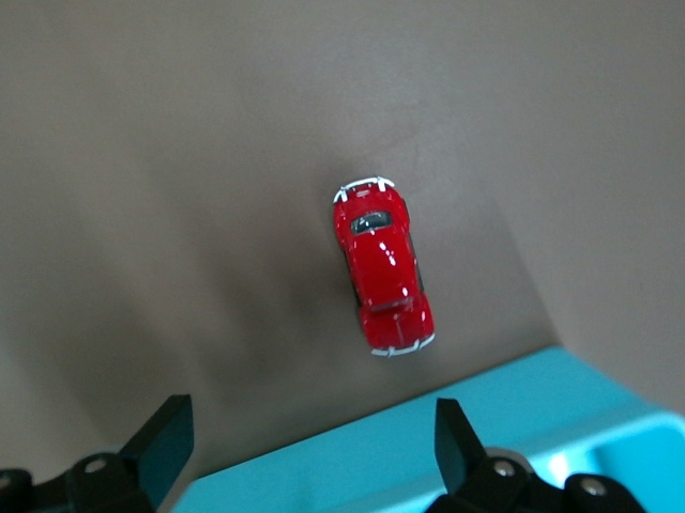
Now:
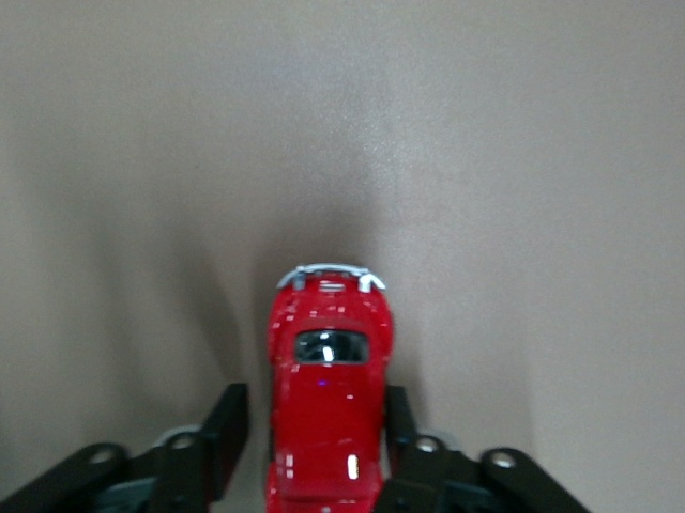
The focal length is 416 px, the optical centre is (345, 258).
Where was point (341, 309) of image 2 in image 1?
[371, 202]
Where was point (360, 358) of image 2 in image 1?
[385, 225]
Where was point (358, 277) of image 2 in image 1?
[376, 183]
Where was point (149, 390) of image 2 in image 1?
[277, 288]
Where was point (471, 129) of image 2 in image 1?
[417, 72]
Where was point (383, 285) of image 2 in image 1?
[393, 184]
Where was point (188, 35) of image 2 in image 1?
[236, 76]
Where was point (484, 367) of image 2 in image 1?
[472, 218]
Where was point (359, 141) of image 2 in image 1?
[351, 103]
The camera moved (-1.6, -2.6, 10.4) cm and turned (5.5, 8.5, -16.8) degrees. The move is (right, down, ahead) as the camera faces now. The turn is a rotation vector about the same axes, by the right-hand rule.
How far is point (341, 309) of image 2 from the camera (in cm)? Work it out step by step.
Same point in image 1: (371, 202)
Lens distortion: small
Corrected for the turn = (371, 202) rotated by (-5.5, -8.5, 16.8) degrees = (319, 243)
Parallax in y = 243 − 309 = -66 px
Pixels from centre = 243 − 258 = -15 px
Depth = (focal length × move down − pixels from centre × move ahead) ÷ parallax = (416 × (-2.6) − (-15) × 10.4) ÷ (-66) = (-1081.6 − (-156)) ÷ (-66) = -925.6 ÷ (-66) = 14.0 cm
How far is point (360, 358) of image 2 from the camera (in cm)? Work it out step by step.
Same point in image 1: (385, 225)
Lens distortion: small
Corrected for the turn = (385, 225) rotated by (-5.5, -8.5, 16.8) degrees = (326, 268)
Parallax in y = 268 − 358 = -90 px
Pixels from centre = 268 − 258 = 10 px
Depth = (focal length × move down − pixels from centre × move ahead) ÷ parallax = (416 × (-2.6) − 10 × 10.4) ÷ (-90) = (-1081.6 − 104) ÷ (-90) = -1185.6 ÷ (-90) = 13.2 cm
